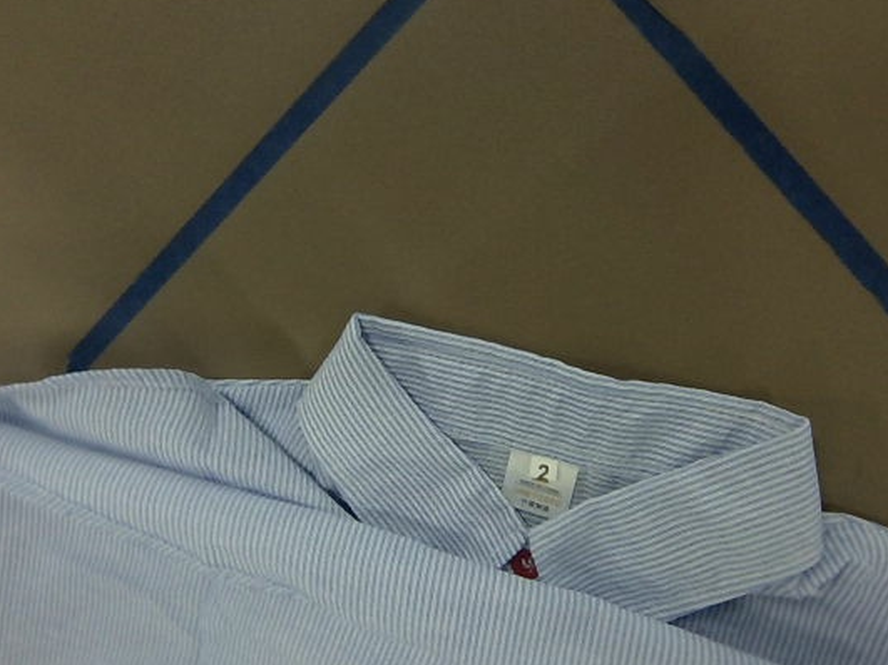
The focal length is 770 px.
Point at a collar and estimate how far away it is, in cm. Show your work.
Location: (696, 503)
Endpoints: (299, 418), (820, 535)
Size in the image = sqrt((820 - 299)^2 + (535 - 418)^2) = 534 px
Actual size: about 18.5 cm
Depth = focal length * actual size / size in the image = 770 * 18.5 / 534 = 26.7 cm
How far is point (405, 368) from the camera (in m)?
0.291
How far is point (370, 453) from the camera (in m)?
0.290
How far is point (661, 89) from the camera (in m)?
0.255
